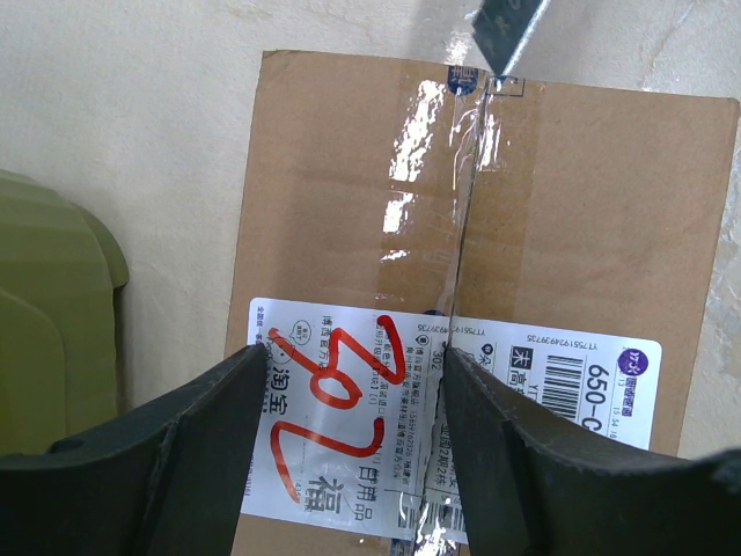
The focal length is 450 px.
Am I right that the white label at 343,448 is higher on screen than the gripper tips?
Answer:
No.
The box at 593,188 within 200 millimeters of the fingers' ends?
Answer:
Yes.
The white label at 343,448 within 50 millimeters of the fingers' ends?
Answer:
Yes.
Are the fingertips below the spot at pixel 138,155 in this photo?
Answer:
Yes.
